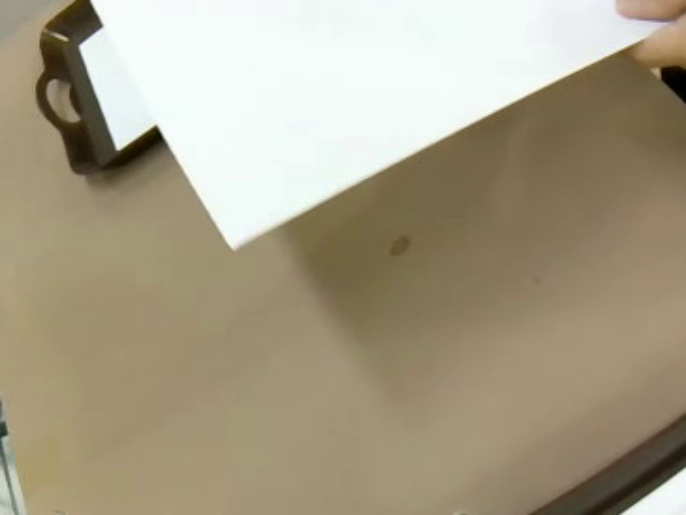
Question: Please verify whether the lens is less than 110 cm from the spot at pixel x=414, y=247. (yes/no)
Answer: yes

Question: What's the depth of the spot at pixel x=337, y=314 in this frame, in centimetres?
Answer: 46.4

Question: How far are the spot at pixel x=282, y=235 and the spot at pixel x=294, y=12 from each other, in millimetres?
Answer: 199

